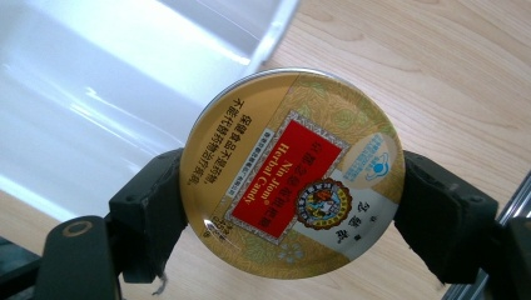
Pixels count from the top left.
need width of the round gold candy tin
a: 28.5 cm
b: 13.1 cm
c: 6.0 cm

c: 6.0 cm

